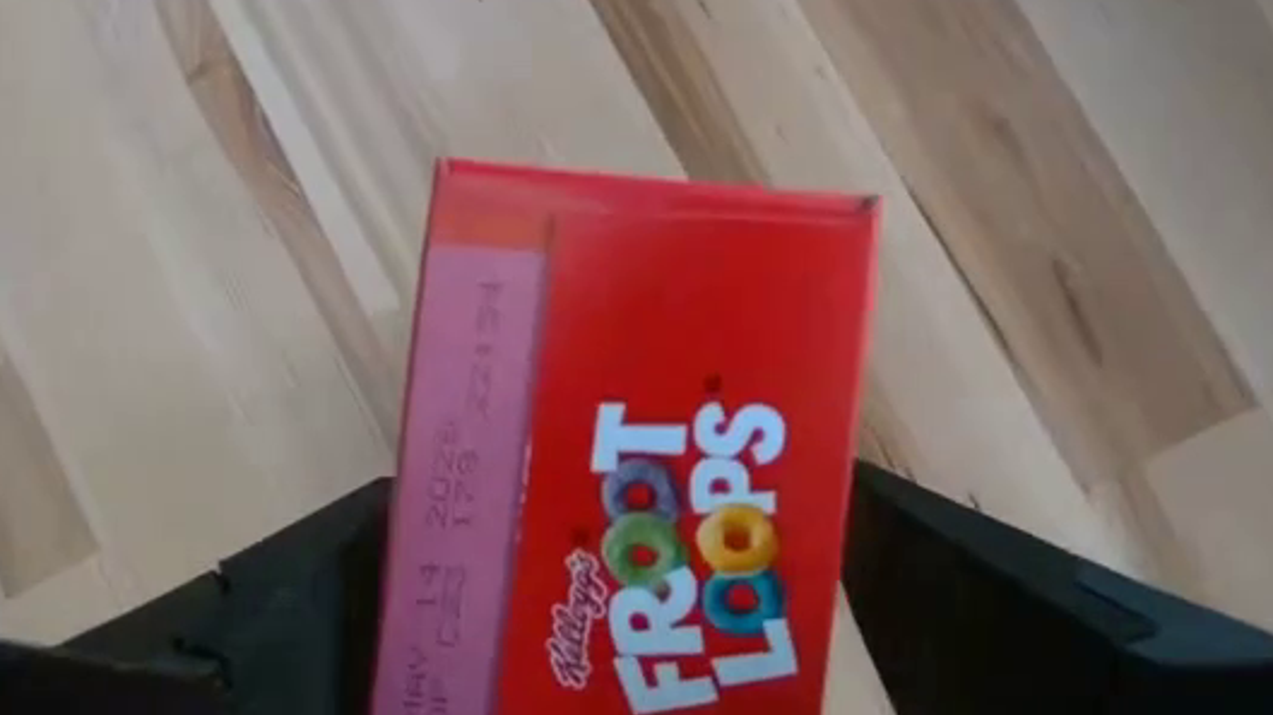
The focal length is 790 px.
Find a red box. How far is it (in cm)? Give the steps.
Pixel: (624, 463)
Endpoints: (399, 470), (844, 519)
Size in pixels = sqrt((844 - 399)**2 + (519 - 470)**2) = 448 px
True size ~ 4.2 cm
Distance from the camera = focal length * true size / size in pixels = 790 * 4.2 / 448 = 7.4 cm
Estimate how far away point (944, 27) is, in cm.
18.8
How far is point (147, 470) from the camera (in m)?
0.21
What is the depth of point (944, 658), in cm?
7.9
